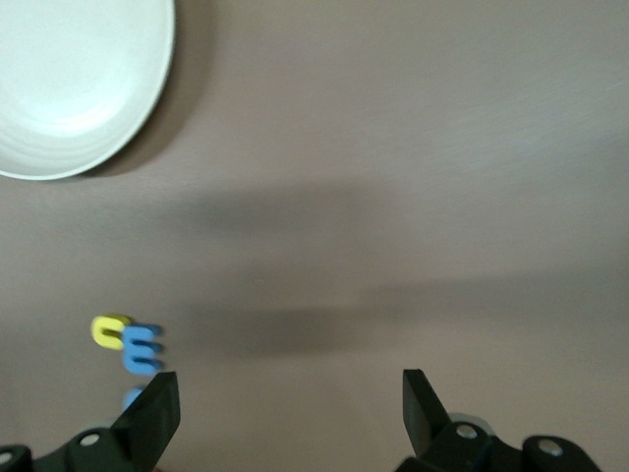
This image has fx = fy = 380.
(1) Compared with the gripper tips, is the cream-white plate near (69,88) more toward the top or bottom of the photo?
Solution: top
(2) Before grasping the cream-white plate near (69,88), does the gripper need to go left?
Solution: yes
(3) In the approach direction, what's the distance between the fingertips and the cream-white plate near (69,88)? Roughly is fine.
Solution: 4 inches
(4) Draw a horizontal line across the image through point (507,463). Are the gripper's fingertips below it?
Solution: no
